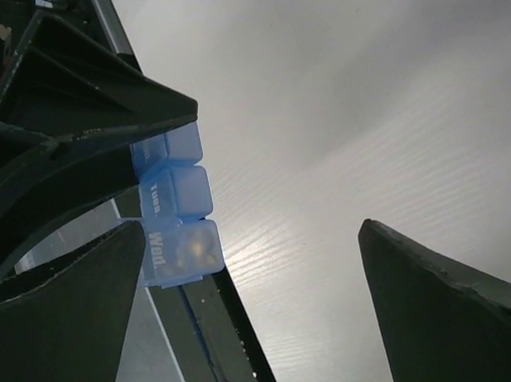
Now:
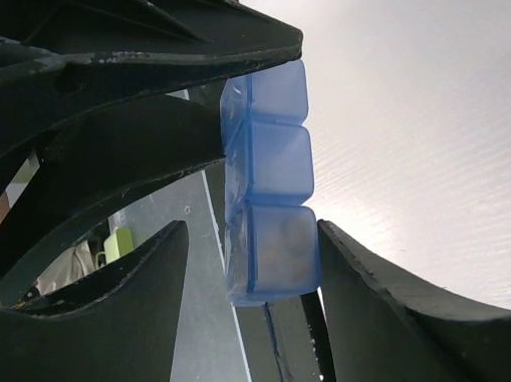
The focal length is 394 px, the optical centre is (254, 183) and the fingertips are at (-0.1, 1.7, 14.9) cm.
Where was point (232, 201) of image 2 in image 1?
[153, 218]
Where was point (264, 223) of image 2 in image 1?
[178, 233]
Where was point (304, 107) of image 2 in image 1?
[200, 152]
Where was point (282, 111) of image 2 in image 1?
[186, 157]
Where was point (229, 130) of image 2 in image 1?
[143, 166]
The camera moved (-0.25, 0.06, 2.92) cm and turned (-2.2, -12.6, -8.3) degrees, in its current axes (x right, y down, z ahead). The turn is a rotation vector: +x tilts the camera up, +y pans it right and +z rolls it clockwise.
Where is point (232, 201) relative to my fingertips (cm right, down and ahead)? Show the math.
In image 1: (153, 218)
Lens distortion: small
With the camera's turn undone = (153, 218) rotated by (2.2, 12.6, 8.3) degrees = (239, 194)
Parallax in x = 239 - 232 = 7 px, too small to triangulate
Depth ≈ 14.3 cm
Right of the camera = (x - centre x) * depth / focal length = (232 - 254) * 14.3 / 394 = -0.8 cm
Down from the camera = (y - centre y) * depth / focal length = (201 - 183) * 14.3 / 394 = 0.7 cm
Offset = (right, down, depth) - fingertips = (-0.8, 0.7, 14.3) - (-0.1, 1.7, 14.9) = (-0.7, -1.0, -0.6) cm
Between the fingers? maybe
